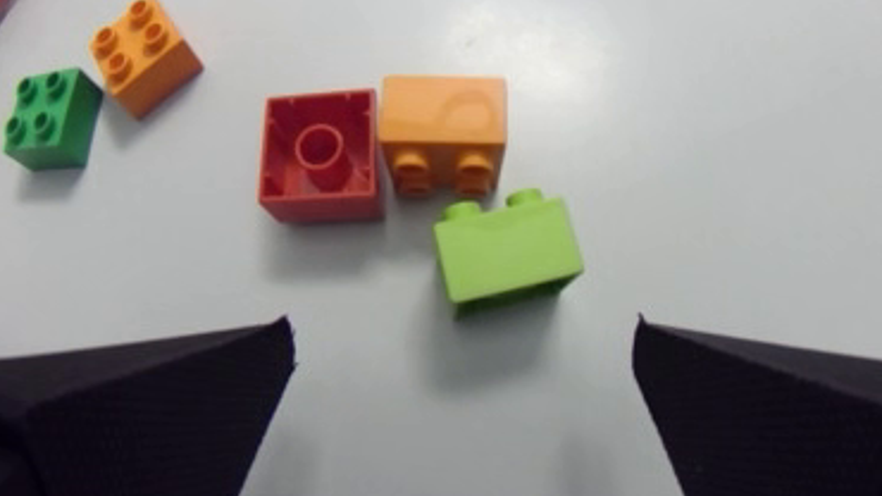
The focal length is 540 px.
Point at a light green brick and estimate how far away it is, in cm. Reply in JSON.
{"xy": [513, 253], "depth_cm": 12.2}
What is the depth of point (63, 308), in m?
0.145
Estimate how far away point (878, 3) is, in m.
0.193
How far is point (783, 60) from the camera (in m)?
0.178
